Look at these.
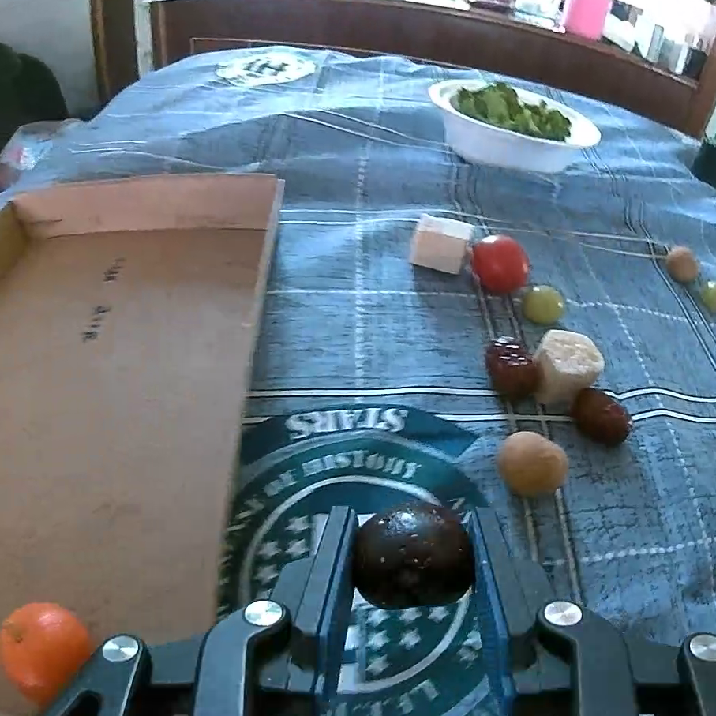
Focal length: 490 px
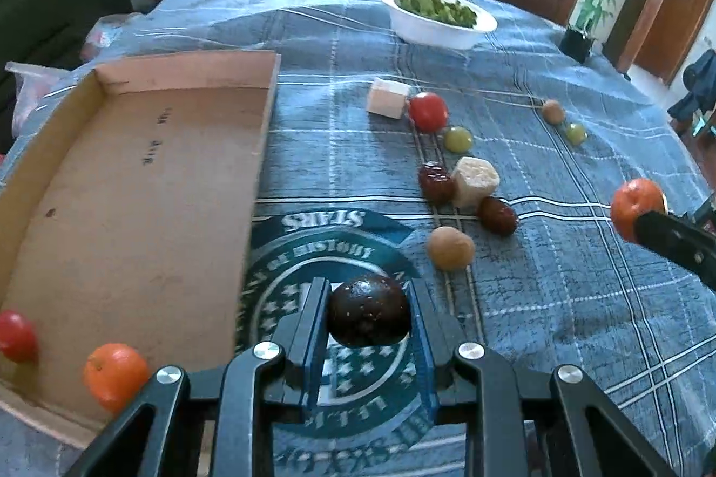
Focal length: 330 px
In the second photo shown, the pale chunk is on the right.
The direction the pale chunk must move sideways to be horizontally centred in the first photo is left.
